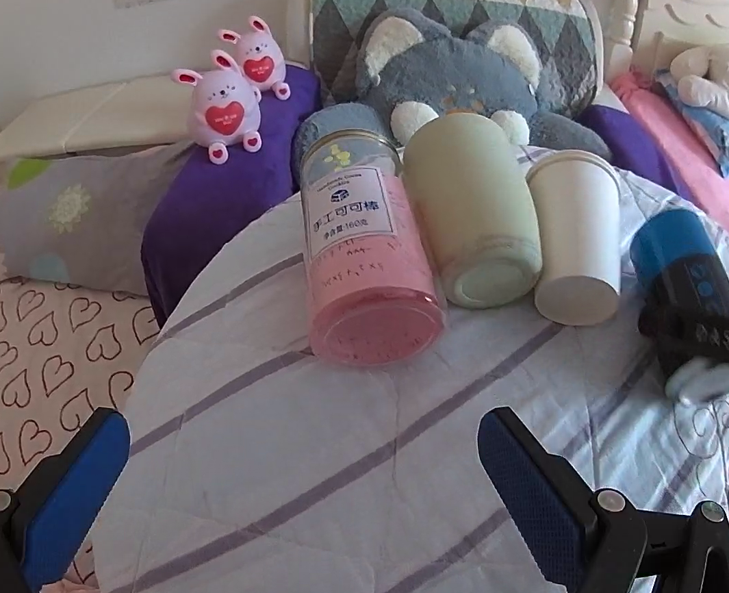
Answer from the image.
<question>How far does the spot at pixel <119, 103> lie from the point of view of this shot? Use inches.</question>
<answer>39.2 inches</answer>
<question>Camera-to-spot at pixel <160, 283> range? Use inches.</question>
<answer>20.6 inches</answer>
<question>What distance separates the spot at pixel <451, 209> from the camera? Use inches.</question>
<answer>8.7 inches</answer>
<question>Which is the more faraway one, the spot at pixel <450, 286> or the spot at pixel <19, 123>?</question>
<answer>the spot at pixel <19, 123></answer>
<question>Please report the distance between the lens and the spot at pixel <239, 400>. Use inches.</question>
<answer>7.9 inches</answer>
<question>What depth does the camera see the spot at pixel <314, 547> at? Use inches.</question>
<answer>6.3 inches</answer>
<question>Please give distance of the spot at pixel <119, 103> from the spot at pixel <450, 286>. Use inches.</question>
<answer>48.0 inches</answer>
